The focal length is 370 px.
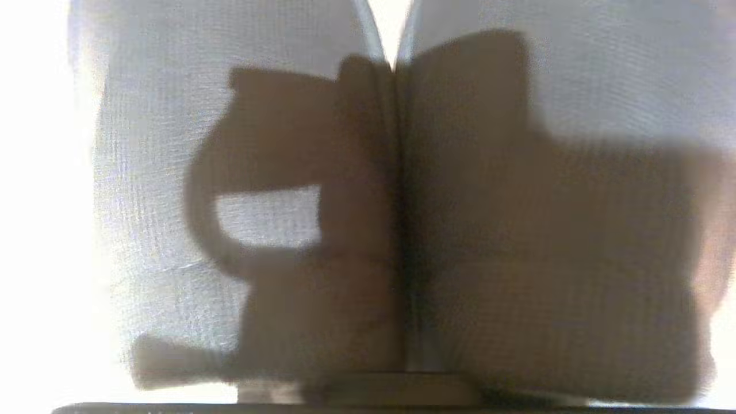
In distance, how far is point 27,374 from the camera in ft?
0.436

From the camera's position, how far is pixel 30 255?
0.429ft

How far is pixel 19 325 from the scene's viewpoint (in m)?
0.132

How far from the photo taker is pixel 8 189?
128 millimetres

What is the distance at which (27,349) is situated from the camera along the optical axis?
0.132 meters
